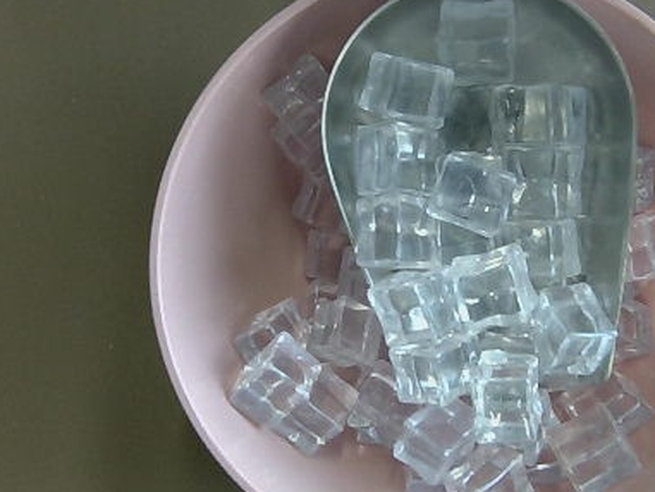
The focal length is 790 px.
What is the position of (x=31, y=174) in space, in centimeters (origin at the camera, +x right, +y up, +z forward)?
(-13.1, 3.2, 37.1)

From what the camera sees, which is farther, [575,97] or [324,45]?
[324,45]

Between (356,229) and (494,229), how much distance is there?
47mm

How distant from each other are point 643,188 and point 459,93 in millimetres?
90

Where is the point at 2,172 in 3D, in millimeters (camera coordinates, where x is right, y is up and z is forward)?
(-144, 32, 372)

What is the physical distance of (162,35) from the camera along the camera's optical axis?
36.7cm

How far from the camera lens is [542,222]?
265 millimetres

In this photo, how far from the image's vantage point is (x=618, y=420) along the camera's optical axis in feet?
0.918

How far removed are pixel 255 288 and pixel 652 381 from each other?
16.1 cm

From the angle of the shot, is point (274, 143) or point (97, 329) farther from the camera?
point (97, 329)

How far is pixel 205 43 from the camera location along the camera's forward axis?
0.366 meters

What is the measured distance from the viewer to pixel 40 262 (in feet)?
1.214

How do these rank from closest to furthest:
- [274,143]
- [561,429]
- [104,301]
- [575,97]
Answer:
[575,97]
[561,429]
[274,143]
[104,301]

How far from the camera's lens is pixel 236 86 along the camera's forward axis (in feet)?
0.893

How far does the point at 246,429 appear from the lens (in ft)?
0.942

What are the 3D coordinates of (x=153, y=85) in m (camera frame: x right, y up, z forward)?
(-0.077, 0.072, 0.367)

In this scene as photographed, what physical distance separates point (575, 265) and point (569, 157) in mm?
37

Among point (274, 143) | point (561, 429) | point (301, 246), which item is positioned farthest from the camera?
point (301, 246)

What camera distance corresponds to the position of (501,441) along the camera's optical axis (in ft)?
0.879

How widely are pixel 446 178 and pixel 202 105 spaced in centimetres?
8.3

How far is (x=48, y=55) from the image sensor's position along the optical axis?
1.216 feet

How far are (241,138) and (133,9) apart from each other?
0.374 feet
